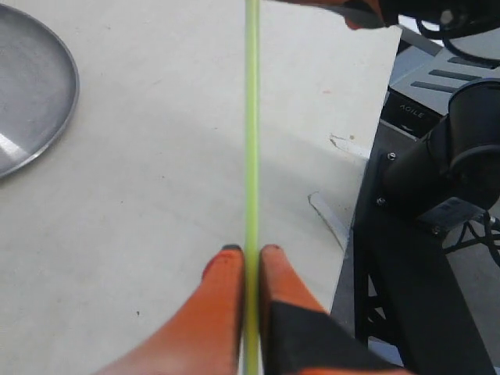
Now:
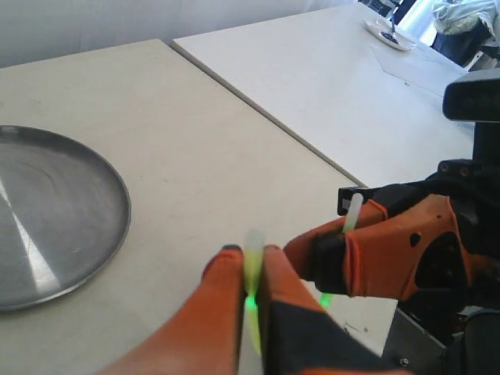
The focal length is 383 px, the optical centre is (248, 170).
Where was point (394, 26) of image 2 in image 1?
out of view
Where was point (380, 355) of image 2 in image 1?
[367, 155]
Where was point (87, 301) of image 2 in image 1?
[58, 165]
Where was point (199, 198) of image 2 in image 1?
[153, 41]
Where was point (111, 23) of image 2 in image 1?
out of view
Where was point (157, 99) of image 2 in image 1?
out of view
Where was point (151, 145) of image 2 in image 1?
out of view
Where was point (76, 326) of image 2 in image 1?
[55, 189]
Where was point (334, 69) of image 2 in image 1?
out of view
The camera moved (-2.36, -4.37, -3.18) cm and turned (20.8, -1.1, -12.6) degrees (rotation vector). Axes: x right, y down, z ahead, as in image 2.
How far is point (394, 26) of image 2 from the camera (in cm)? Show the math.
Same point in image 1: out of view, so can't triangulate
Depth by eye ≈ 165.1 cm
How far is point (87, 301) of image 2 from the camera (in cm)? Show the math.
Same point in image 1: (58, 165)
Lens distortion: small
Corrected for the turn = (58, 165) rotated by (-20.8, 1.1, 12.6) degrees = (49, 264)
Shift in x = 49 − 87 = -38 px
Pixels from centre = 49 − 248 = -199 px
Depth = (focal length × move right − pixels from centre × move ahead) ÷ shift = (383 × (-2.36) − (-199) × (-3.18)) ÷ (-38) = (-903.88 − 632.82) ÷ (-38) = -1536.7 ÷ (-38) = 40.4 cm
